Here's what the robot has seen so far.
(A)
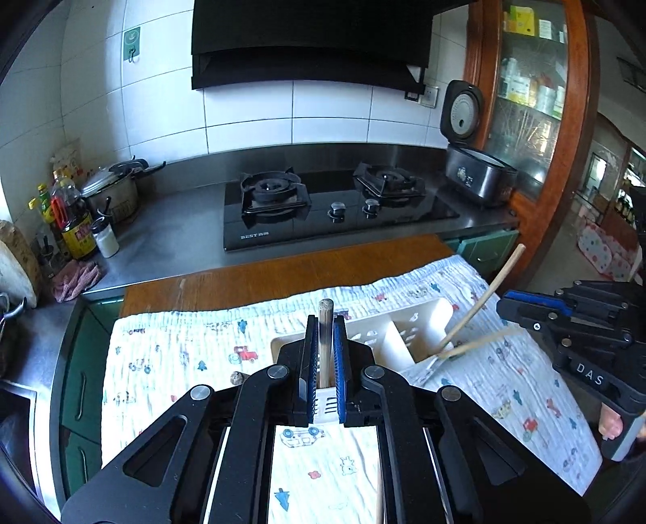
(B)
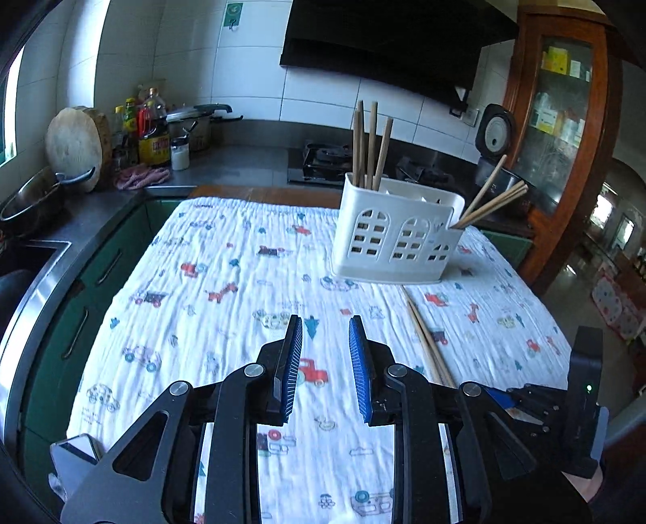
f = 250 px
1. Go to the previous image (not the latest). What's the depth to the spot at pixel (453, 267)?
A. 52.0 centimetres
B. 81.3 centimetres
A
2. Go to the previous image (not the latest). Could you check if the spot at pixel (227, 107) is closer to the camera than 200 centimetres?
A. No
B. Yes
B
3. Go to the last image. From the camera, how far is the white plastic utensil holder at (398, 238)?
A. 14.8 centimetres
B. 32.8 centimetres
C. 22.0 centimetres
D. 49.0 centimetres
B
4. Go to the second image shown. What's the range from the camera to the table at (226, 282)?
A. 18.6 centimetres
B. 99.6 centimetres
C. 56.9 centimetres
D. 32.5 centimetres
D
